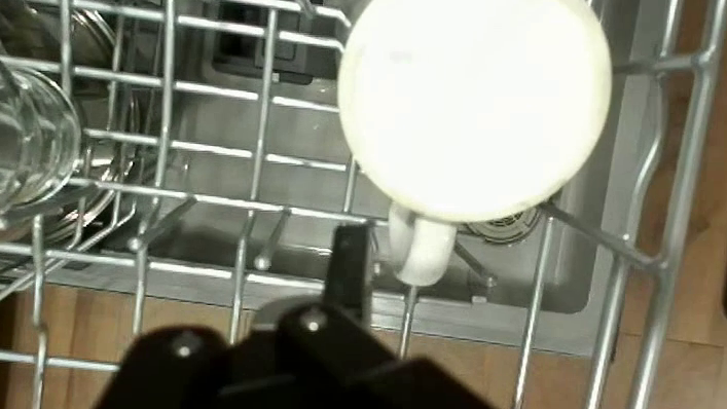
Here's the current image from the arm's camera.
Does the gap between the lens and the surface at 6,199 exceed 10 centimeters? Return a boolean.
True
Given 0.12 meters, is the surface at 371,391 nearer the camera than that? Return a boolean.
True
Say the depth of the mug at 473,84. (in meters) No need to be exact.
0.21 meters
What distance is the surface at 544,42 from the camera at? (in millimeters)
210 millimeters
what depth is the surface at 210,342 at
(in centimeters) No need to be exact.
11 centimeters
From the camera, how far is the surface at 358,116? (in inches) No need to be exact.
9 inches
